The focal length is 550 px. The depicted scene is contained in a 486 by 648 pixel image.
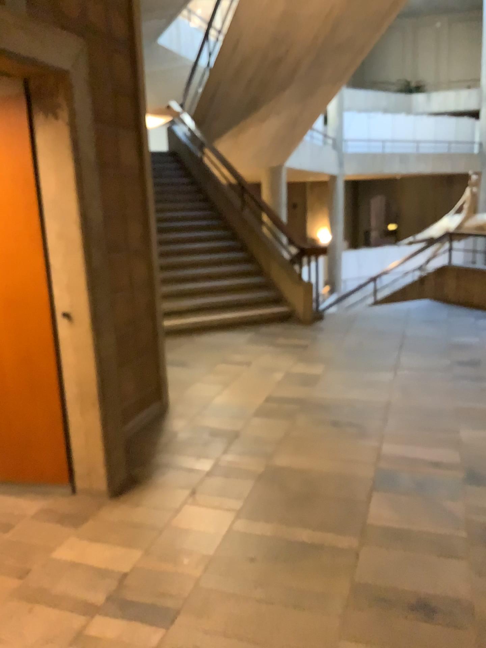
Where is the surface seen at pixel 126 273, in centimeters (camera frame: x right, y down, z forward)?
(-76, -29, 362)

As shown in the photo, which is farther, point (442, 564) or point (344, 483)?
point (344, 483)

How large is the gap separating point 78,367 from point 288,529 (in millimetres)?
1287

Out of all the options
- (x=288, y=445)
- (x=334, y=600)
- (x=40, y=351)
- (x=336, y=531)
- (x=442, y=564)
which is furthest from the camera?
(x=288, y=445)

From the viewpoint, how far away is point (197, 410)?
4.01 metres

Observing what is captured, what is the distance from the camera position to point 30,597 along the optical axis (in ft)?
7.13

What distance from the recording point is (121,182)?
11.3 feet

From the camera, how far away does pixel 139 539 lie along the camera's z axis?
2518 mm

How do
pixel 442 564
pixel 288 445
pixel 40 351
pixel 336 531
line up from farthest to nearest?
pixel 288 445 → pixel 40 351 → pixel 336 531 → pixel 442 564

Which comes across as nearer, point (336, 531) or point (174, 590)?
point (174, 590)

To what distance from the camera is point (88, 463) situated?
2877mm

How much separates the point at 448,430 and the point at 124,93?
2.94 meters

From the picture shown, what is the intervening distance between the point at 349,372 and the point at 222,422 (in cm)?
142

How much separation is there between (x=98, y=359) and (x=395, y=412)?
2.11 meters

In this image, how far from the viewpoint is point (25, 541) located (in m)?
2.54

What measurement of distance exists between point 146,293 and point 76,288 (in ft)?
3.73

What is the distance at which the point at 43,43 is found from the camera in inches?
89.9

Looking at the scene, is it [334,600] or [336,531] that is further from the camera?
[336,531]

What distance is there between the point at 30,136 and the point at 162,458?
6.27 feet

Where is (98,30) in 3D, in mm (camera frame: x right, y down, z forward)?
(-801, -1602, 3070)

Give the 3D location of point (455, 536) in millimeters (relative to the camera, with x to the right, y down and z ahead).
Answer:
(944, 971, 2426)

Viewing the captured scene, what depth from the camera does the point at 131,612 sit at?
2.07 metres

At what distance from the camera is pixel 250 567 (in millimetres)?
2287
